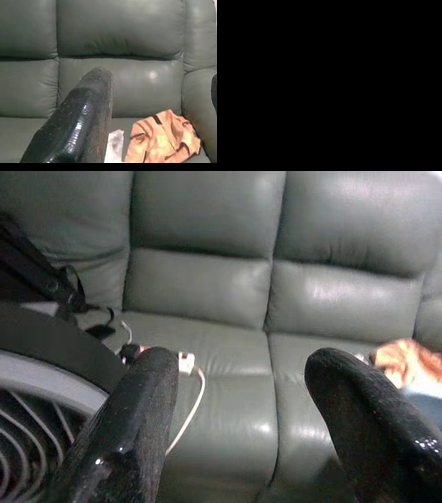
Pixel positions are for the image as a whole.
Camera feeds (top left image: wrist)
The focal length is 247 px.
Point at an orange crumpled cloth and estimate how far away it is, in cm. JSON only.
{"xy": [163, 142], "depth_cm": 81.4}
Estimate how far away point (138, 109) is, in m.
0.970
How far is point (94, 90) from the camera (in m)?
0.076
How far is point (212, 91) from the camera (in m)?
0.106
